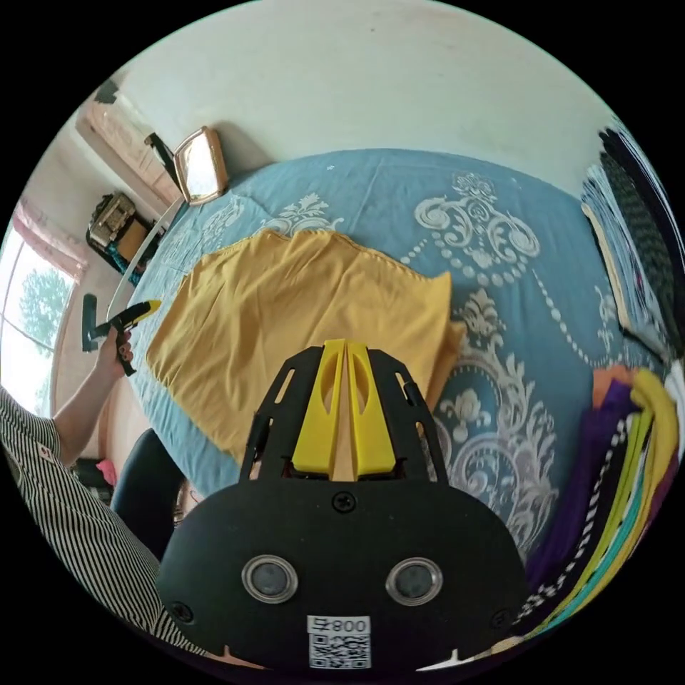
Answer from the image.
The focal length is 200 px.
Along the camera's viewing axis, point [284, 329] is 303 mm out.
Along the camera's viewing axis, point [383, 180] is 390 mm out.
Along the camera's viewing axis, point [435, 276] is 286 mm out.
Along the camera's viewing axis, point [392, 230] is 338 mm out.
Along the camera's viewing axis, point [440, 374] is 232 mm out.
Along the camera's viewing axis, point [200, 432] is 320 mm out.
